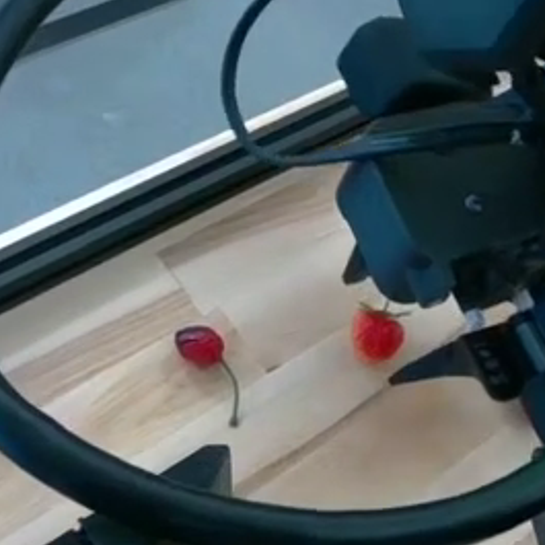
**Question:** Let me know the depth of the red toy strawberry at (379, 330). A rough figure will do. Spell it out.
**Answer:** Thirty-three centimetres.

**Question:** teleop here, will the red toy strawberry at (379, 330) fit between the pads at 1 centimetre open? Reply YES or NO.
**Answer:** NO.

